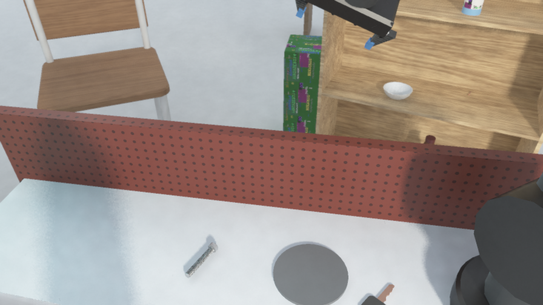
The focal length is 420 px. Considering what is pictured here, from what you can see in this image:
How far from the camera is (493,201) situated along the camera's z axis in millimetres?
384

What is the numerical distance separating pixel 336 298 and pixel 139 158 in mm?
329

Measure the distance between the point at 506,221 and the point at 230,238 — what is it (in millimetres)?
333

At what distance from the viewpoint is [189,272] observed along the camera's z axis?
51.7 centimetres

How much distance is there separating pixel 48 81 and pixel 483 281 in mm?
1556

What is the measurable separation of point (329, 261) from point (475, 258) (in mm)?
171

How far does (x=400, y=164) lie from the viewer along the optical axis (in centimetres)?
53.8

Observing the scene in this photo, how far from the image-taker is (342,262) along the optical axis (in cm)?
53.4

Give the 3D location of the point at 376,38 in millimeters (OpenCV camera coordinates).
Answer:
(151, -165, 613)

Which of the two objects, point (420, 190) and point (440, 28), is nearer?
point (420, 190)

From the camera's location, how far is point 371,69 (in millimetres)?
1400

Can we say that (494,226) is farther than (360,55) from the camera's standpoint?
No

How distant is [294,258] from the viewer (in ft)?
1.772

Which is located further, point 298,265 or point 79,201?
point 79,201

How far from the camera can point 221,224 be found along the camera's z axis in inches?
23.33

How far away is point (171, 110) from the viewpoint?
89.40 inches

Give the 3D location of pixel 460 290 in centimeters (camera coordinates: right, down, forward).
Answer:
(20.7, 15.2, 46.5)

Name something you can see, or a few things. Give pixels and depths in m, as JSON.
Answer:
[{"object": "bolt", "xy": [202, 259], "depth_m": 0.533}, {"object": "coaster", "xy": [310, 275], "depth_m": 0.519}]
